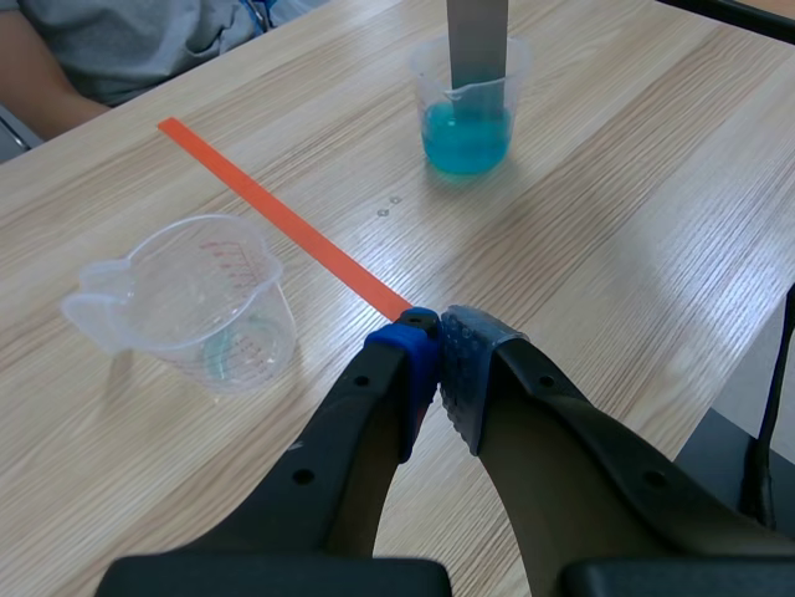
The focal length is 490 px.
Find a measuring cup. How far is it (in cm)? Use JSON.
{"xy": [194, 299], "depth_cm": 33.3}
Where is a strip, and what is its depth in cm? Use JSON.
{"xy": [329, 255], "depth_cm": 38.8}
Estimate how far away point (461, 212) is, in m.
0.408
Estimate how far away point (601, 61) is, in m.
0.521
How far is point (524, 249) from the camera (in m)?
0.382
